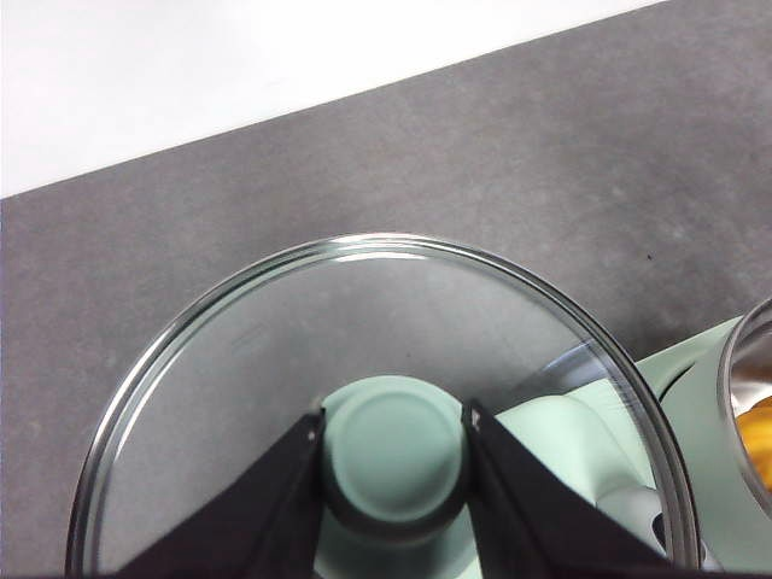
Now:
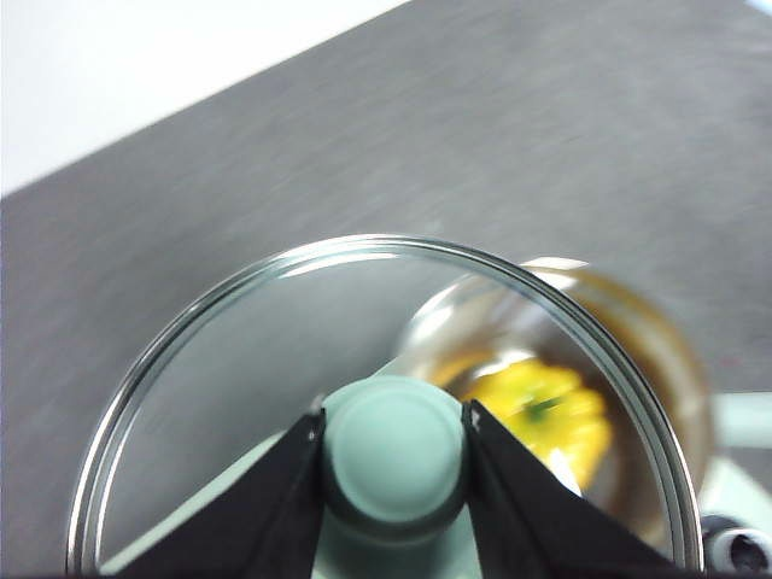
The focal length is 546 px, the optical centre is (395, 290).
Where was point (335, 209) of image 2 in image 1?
[580, 191]
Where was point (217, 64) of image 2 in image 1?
[485, 29]
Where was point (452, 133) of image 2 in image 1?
[711, 138]
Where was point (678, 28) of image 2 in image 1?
out of view
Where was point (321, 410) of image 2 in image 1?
on the gripper
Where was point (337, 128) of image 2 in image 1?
[589, 111]
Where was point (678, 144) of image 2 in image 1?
out of view
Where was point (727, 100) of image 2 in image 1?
out of view
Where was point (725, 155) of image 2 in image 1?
out of view
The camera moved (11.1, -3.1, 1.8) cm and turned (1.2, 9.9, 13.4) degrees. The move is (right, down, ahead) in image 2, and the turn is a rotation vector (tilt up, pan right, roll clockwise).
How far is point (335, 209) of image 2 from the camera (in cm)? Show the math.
Match in image 1: (580, 191)
Lens distortion: small
With the camera's turn undone = (580, 191) rotated by (-1.2, -9.9, -13.4) degrees = (455, 178)
Shift in x = 455 - 335 = 120 px
Pixels from centre = 455 - 395 = 60 px
Depth = (focal length * move right - pixels from centre * move ahead) / shift = (546 * 11.1 - 60 * 1.8) / 120 = (6060.6 - 108) / 120 = 5952.6 / 120 = 49.6 cm
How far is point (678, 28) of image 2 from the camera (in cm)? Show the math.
Match in image 1: out of view, so can't triangulate
Depth ≈ 67.3 cm
